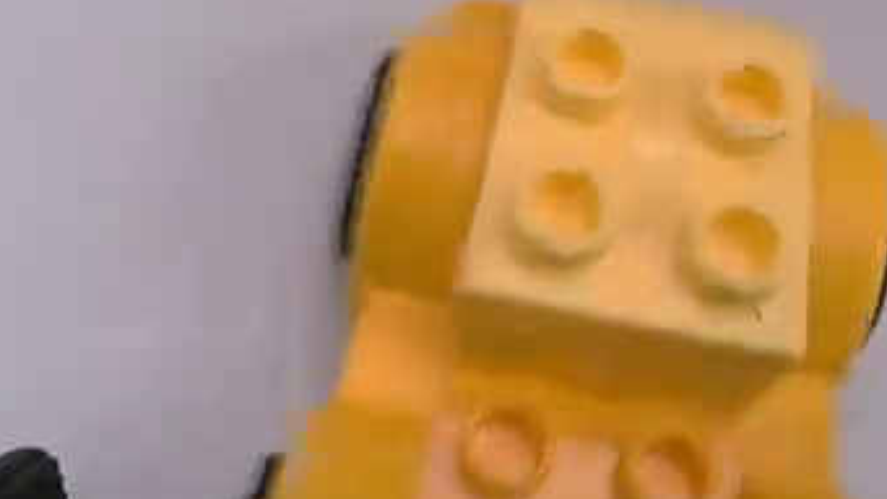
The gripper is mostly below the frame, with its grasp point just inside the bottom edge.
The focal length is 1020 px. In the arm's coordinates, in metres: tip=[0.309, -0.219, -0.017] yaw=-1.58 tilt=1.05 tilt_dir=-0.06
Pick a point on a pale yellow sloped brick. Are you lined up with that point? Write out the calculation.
Pale yellow sloped brick: pixel (641, 178)
Going straight down, the gripper lands at: (563, 497)
Offset right in the image ~ 0.007 m
Offset up in the image ~ 0.025 m
Image right, in the arm's axes = (cos(yaw), sin(yaw)) = (cos(-1.58), sin(-1.58)) = (-0.009, -1.000)
Image up, in the arm's axes = (-sin(yaw), cos(yaw)) = (1.000, -0.009)
Move = offset right * image right + offset up * image up = 0.007 * (-0.009, -1.000) + 0.025 * (1.000, -0.009) = (0.025, -0.007) m
Goal = tip + move = (0.309, -0.219) + (0.025, -0.007) = (0.334, -0.226) m
Length of the move = sqrt(0.025**2 + (-0.007)**2) = 0.026 m
Lined up (within 0.02 m)? 0.026 >= 0.02, so no
